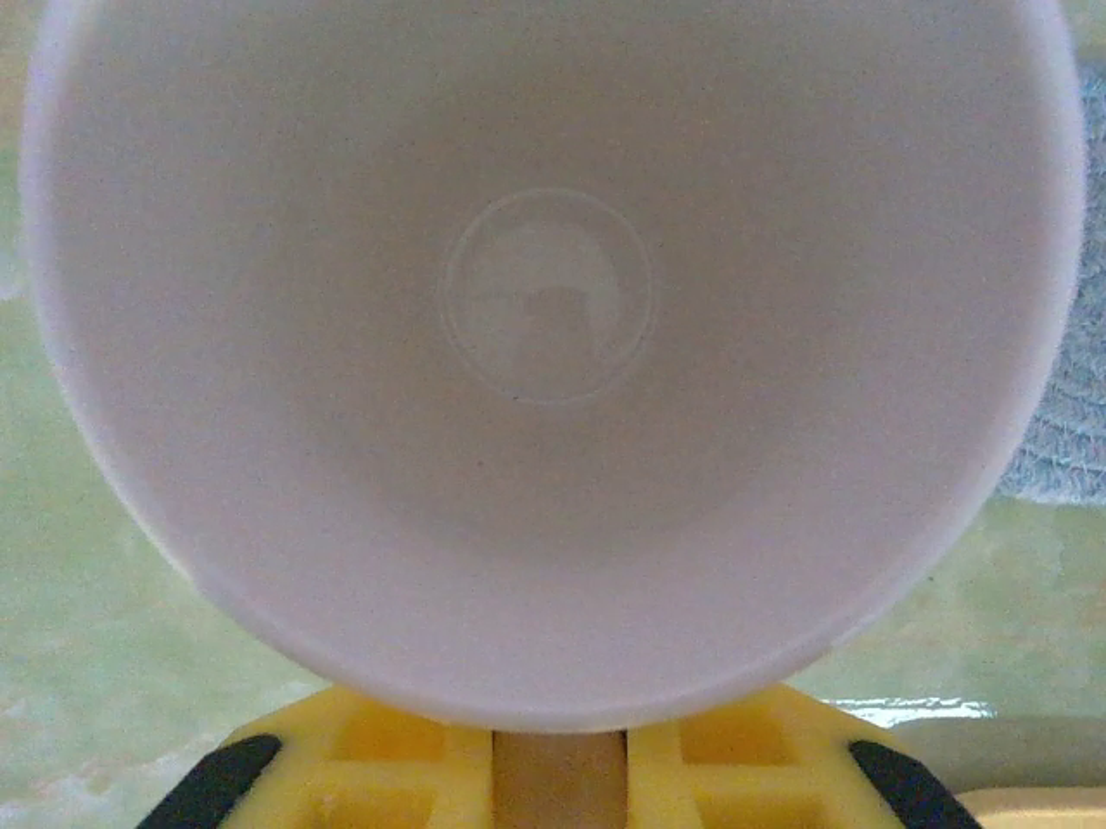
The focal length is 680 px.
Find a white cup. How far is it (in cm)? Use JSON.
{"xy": [555, 358], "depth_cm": 15.1}
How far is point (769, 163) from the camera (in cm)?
8.7
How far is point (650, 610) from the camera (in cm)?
6.5
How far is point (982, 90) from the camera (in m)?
0.055
